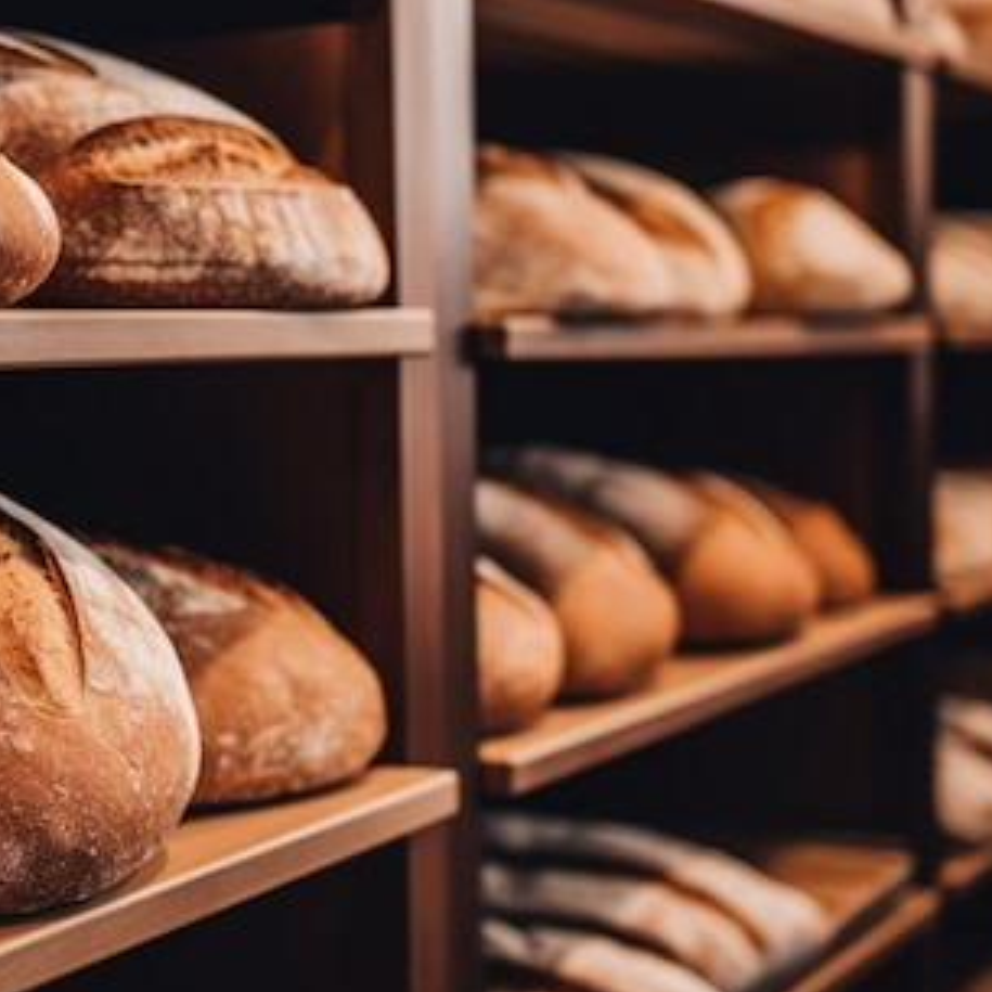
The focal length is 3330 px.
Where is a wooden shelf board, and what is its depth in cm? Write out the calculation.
Position in the image: (697, 339)
Edges: (473, 343), (931, 336)
Size in the image = √((931 − 473)² + (343 − 336)²) = 458 px
True size ≈ 49.6 cm
Depth = focal length × true size / size in the image = 3330 × 49.6 / 458 = 360.6 cm
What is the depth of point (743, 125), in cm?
434.8
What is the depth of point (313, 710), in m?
3.08
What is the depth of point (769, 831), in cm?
431.4
